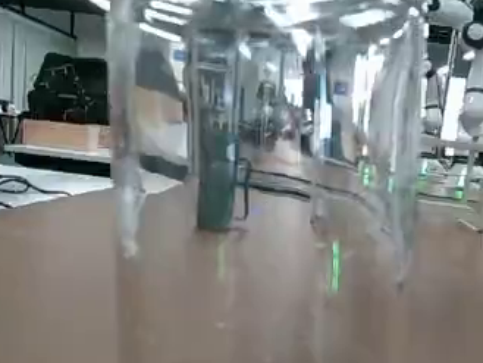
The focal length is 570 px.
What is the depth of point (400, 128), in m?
0.083
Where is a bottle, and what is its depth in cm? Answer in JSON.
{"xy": [266, 21], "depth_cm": 7.7}
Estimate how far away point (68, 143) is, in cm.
213.5
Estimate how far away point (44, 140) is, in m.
2.112
